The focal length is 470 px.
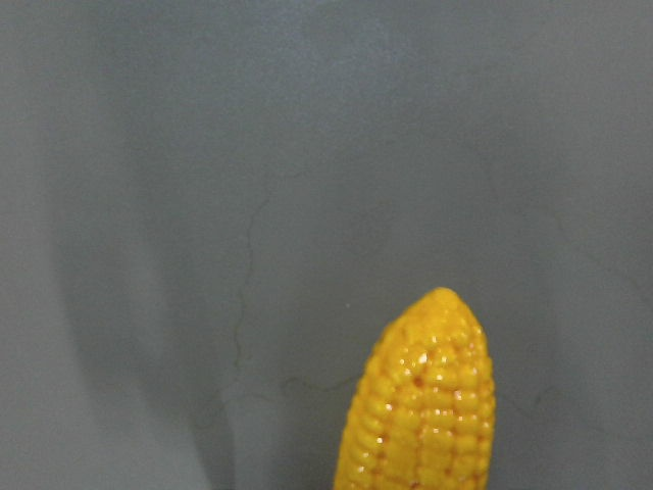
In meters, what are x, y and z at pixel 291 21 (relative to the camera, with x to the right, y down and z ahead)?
(-0.011, -0.069, 0.147)

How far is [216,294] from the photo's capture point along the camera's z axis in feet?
0.50

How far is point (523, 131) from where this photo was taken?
0.15 m

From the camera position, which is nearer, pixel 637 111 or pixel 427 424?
pixel 427 424

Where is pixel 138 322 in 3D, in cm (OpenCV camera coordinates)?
(-6.2, 2.6, 15.4)

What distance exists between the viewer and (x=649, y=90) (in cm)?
14.6

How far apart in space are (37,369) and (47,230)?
4.6 centimetres

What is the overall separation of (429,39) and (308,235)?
0.07 metres

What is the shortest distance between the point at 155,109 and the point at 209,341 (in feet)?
0.25

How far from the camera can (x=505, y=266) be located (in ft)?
0.49

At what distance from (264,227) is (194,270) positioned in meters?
0.03

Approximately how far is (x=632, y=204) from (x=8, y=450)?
0.22 m

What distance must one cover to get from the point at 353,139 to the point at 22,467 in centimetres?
15.6

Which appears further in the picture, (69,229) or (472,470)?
(69,229)

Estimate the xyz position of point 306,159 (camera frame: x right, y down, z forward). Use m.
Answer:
(-0.006, -0.027, 0.150)

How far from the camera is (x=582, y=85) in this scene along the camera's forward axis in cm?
14.7

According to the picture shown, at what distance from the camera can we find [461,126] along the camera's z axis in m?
0.15

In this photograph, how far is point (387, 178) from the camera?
0.490 ft

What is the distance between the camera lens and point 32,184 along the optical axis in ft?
0.50

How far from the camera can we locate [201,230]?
0.497 ft

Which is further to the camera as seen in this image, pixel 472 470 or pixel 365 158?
pixel 365 158
